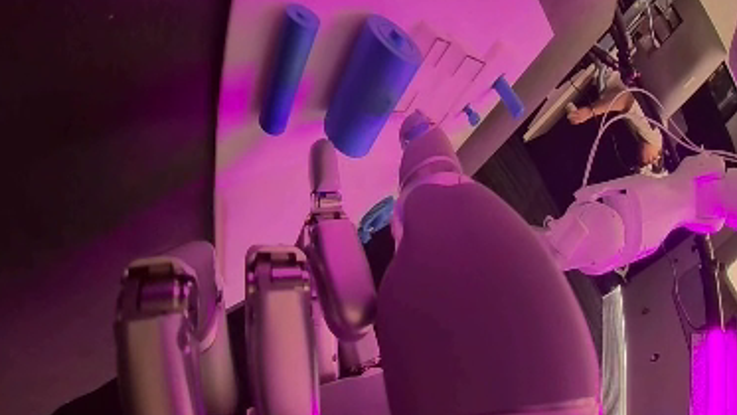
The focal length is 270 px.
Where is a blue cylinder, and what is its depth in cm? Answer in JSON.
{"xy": [384, 60], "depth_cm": 11.1}
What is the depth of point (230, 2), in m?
0.08
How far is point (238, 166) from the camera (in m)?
0.14
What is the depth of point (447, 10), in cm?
14.7
